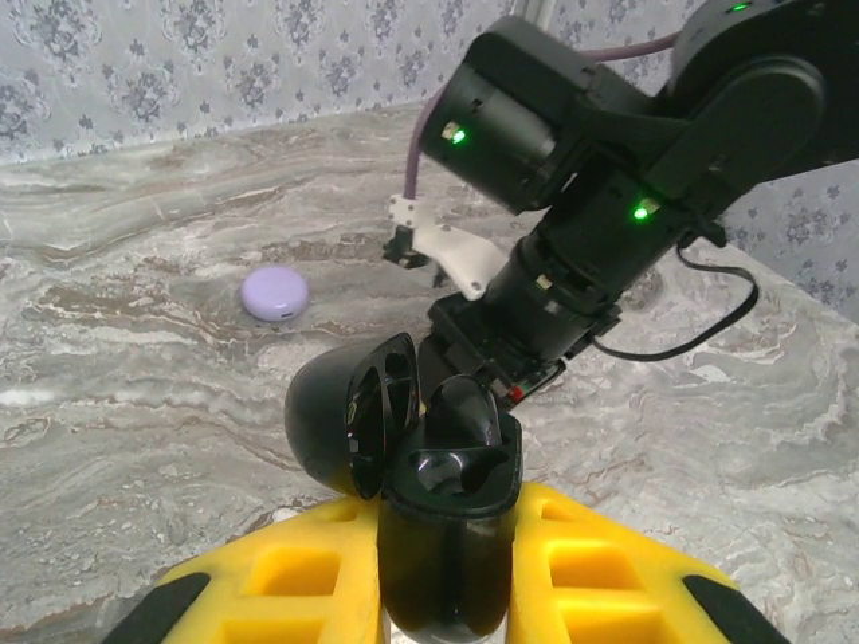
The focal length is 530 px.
A grasp on the lilac disc requires a jaw opening of about five centimetres.
The distance of the black charging case @ (450, 550) from the lilac disc @ (275, 291) is about thirty-five centimetres.
Of the two, the lilac disc and the black charging case, the one nearest the camera is the black charging case.
